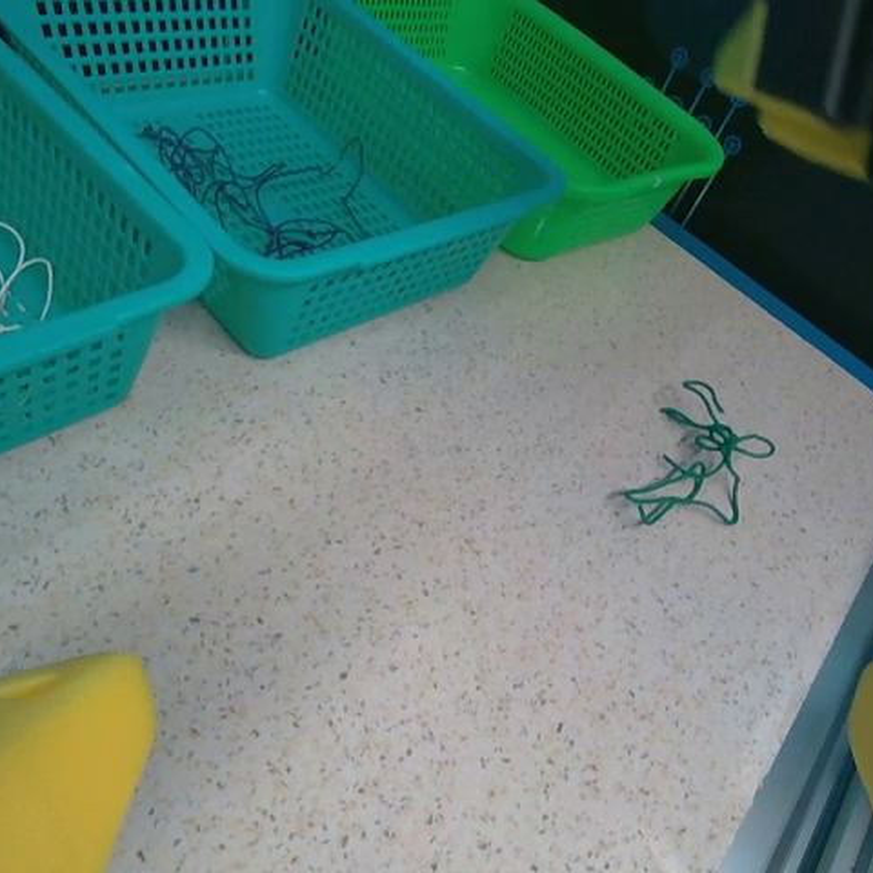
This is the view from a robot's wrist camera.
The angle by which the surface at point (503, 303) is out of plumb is 90°.
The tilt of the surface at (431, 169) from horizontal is 80°.
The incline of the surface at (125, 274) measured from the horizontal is 76°.
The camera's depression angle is 48°.
